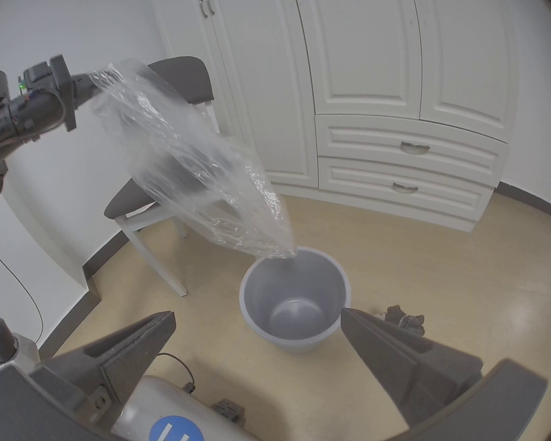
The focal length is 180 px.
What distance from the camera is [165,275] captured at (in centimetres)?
53.6

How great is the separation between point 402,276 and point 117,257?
1448 mm

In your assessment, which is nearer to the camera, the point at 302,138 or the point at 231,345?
the point at 231,345

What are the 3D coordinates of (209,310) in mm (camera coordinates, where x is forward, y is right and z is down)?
(575, -232, 322)

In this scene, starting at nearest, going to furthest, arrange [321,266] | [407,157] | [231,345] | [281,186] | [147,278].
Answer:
[321,266] → [231,345] → [407,157] → [147,278] → [281,186]

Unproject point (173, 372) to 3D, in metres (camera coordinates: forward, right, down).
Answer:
(0.405, -0.310, 0.482)

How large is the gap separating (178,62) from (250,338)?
98.2cm

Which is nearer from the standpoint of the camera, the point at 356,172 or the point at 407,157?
the point at 407,157

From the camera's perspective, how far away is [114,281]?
70.8 cm

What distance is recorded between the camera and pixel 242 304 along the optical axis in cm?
34.1

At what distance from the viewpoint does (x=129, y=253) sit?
0.864m

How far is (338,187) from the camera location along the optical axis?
0.858 metres

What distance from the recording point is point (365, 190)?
2.604 ft

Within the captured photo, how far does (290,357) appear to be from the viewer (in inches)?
17.16

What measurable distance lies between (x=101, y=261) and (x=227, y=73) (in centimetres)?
129.0

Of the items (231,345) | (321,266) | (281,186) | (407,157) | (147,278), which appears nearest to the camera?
(321,266)

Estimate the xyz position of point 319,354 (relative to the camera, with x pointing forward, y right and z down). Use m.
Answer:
(0.432, 0.131, 0.372)

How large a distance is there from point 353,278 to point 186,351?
24.34 inches

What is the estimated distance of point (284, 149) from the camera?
2.817 ft

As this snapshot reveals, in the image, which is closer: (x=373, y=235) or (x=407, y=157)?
(x=407, y=157)

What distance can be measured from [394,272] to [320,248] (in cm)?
29.5

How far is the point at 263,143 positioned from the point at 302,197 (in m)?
0.364

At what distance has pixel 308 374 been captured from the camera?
39.4 centimetres
